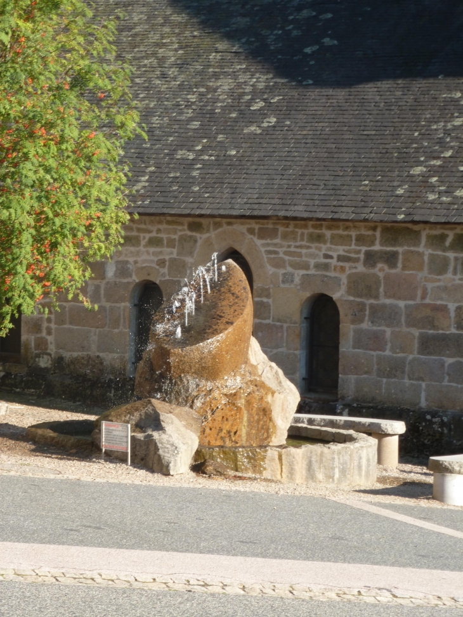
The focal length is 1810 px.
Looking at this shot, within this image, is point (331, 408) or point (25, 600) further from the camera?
point (331, 408)

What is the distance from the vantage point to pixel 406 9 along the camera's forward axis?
98.6 feet

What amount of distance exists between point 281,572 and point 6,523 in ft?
7.75

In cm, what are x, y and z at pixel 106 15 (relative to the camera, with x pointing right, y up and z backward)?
(-231, 540, -3336)

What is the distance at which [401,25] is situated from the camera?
2950 cm

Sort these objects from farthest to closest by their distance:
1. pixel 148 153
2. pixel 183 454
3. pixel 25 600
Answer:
pixel 148 153 → pixel 183 454 → pixel 25 600

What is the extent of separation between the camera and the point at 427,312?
23.7 metres

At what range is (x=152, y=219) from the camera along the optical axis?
27.0 meters

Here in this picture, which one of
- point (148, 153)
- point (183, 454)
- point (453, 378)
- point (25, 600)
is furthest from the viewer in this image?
point (148, 153)

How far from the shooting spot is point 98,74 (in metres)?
21.6

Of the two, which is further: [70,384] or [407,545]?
[70,384]

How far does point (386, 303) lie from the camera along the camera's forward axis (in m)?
24.1

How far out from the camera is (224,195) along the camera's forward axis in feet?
83.7

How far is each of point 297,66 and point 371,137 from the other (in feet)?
12.6

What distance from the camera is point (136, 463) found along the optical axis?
53.7 ft

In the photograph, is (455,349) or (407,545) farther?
(455,349)

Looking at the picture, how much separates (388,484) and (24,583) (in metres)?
8.97

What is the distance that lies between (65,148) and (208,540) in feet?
22.9

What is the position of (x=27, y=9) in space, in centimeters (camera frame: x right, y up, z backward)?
(-213, 313, -1895)

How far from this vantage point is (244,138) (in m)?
27.3

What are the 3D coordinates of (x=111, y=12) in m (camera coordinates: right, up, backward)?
(-2.23, 5.48, -33.54)

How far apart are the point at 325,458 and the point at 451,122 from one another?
931 cm

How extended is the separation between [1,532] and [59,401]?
628 inches
